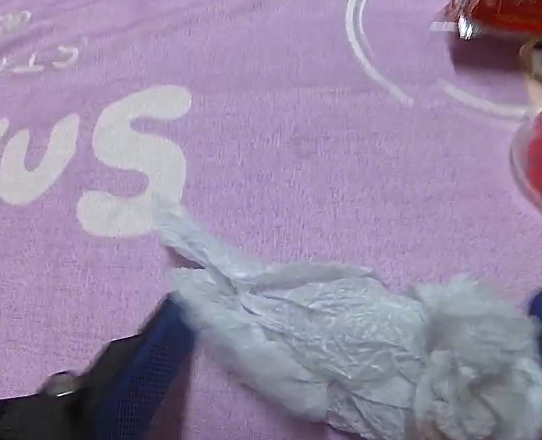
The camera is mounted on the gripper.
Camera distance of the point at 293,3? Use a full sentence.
From where the picture was taken, the point at 293,3 is about 18.3 centimeters away.
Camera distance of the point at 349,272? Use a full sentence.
From where the picture was taken, the point at 349,272 is about 11.6 centimeters away.
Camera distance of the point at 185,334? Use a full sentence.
From where the picture was taken, the point at 185,334 is about 10.9 centimeters away.
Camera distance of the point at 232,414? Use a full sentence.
From where the picture was taken, the point at 232,414 is about 10.1 centimeters away.
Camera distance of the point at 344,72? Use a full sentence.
From where the picture was taken, the point at 344,72 is about 15.7 centimeters away.
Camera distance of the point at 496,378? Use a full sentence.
From where the picture was taken, the point at 496,378 is about 8.1 centimeters away.
